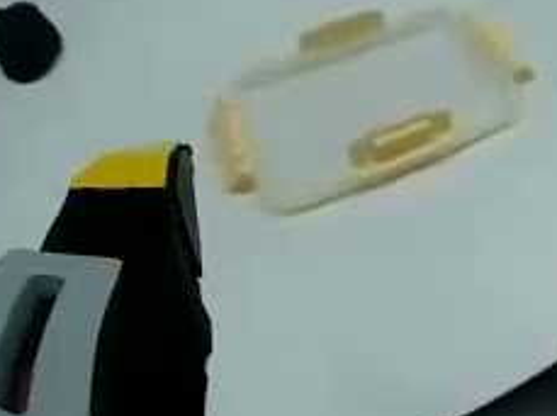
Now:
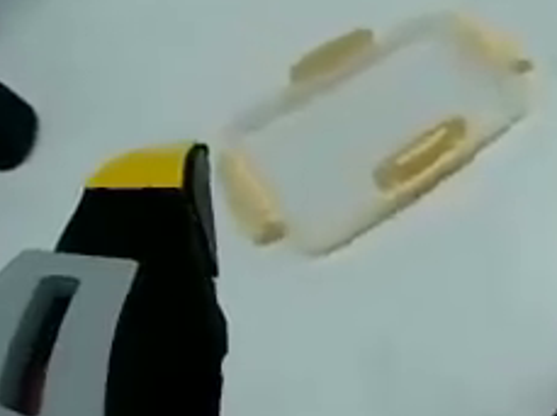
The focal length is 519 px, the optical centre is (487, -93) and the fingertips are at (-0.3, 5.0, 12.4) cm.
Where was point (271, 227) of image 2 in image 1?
[244, 179]
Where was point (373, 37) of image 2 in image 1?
[383, 21]
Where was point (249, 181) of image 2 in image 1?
[235, 133]
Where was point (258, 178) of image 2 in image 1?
[245, 133]
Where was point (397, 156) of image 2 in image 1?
[375, 137]
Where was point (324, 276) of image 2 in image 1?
[294, 234]
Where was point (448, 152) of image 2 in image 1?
[429, 143]
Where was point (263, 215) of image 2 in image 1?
[238, 165]
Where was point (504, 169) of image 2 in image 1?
[489, 167]
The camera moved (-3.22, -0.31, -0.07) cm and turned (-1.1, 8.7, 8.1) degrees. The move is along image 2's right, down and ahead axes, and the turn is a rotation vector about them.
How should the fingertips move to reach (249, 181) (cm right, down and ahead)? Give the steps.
Match in image 1: (235, 133)
Lens distortion: too large to triangulate
Depth by eye: about 25.1 cm
Right of the camera: about -14.0 cm
Down from the camera: about 16.1 cm
From the fingertips = (right, down, depth) - fingertips = (-14.0, 16.1, 25.1) - (-0.3, 5.0, 12.4) = (-13.7, 11.1, 12.7) cm
Would closing now pinch that exact spot? no
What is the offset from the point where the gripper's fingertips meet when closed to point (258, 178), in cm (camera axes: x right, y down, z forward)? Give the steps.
Match in image 1: (245, 133)
Lens distortion: too large to triangulate
Depth by eye: about 25.4 cm
Right of the camera: about -13.5 cm
Down from the camera: about 15.9 cm
From the fingertips = (right, down, depth) - fingertips = (-13.5, 15.9, 25.4) - (-0.3, 5.0, 12.4) = (-13.2, 10.9, 13.0) cm
Would closing now pinch that exact spot? no
